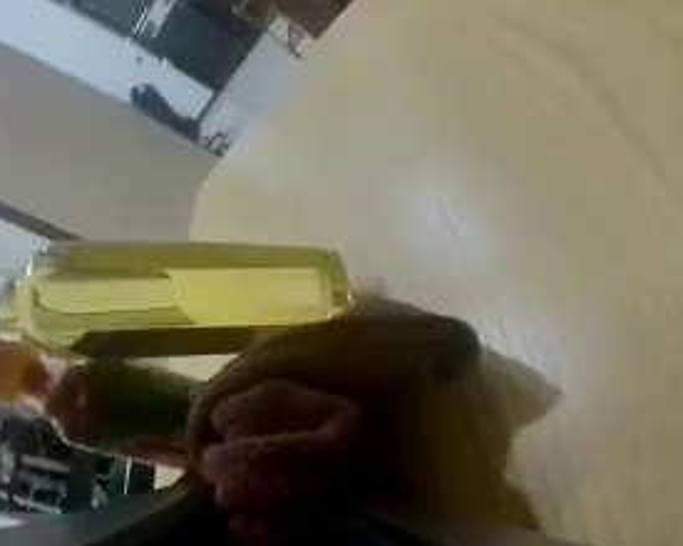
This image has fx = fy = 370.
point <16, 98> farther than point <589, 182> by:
1.11 m
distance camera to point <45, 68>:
1.40 m
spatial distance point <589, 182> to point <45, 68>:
2.24 m
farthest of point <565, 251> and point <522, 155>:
Point <522, 155>
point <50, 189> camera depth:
1.23 m
